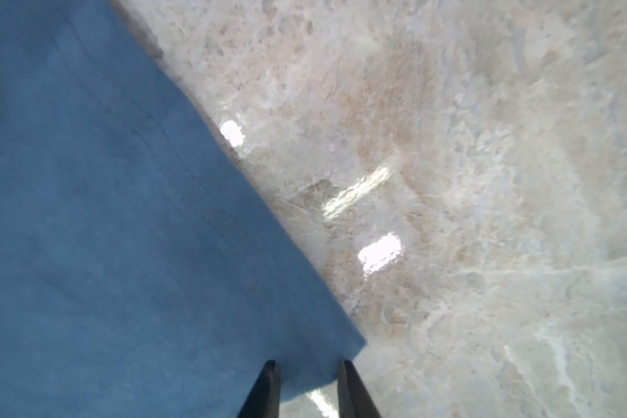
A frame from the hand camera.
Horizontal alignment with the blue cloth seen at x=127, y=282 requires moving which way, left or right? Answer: left
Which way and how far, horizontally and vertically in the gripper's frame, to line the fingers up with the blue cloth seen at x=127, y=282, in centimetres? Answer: left: 6.4 cm, up: 2.8 cm
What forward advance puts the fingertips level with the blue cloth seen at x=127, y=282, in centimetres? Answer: ~1.1 cm
